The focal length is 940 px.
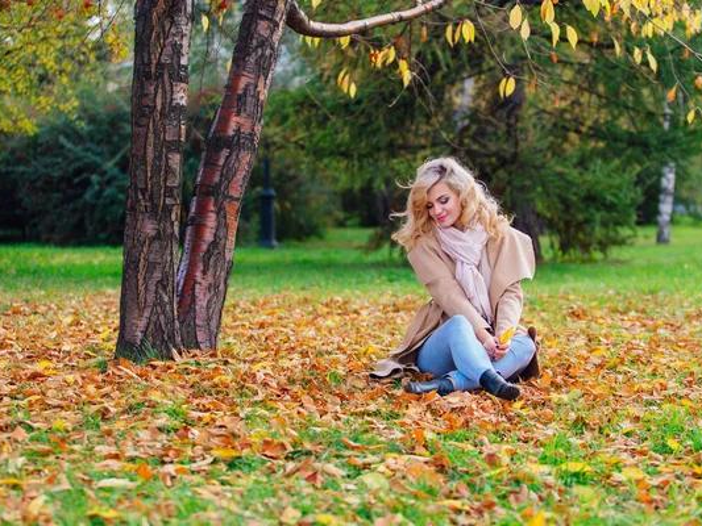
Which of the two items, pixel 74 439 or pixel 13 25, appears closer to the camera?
pixel 74 439

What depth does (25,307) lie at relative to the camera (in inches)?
377

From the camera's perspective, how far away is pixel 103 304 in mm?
10146

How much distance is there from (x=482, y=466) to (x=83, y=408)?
2.03 m

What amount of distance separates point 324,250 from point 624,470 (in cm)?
1920

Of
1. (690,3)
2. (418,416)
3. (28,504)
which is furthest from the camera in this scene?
(690,3)

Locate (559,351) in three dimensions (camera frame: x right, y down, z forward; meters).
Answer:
(1.57, 0.67, 7.05)

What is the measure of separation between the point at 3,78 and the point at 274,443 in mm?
10148

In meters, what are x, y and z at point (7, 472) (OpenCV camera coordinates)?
(-1.31, 0.80, 3.60)

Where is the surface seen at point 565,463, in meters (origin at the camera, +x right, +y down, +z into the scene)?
(0.91, 0.85, 3.94)

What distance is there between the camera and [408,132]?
50.2 feet

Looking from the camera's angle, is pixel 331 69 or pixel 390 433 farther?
pixel 331 69

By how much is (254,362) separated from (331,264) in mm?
11291

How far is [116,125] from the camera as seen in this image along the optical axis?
2314 cm

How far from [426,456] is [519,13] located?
2667mm

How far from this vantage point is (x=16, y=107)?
46.4ft

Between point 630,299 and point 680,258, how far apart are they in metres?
8.82

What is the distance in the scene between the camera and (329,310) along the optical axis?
9.80m

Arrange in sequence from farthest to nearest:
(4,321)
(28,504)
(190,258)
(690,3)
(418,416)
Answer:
(690,3)
(4,321)
(190,258)
(418,416)
(28,504)

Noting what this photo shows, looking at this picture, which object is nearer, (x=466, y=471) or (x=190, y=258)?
(x=466, y=471)

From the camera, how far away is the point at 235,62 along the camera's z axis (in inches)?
233

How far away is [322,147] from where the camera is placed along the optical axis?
15.9 m

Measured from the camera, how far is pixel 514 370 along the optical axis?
559 cm
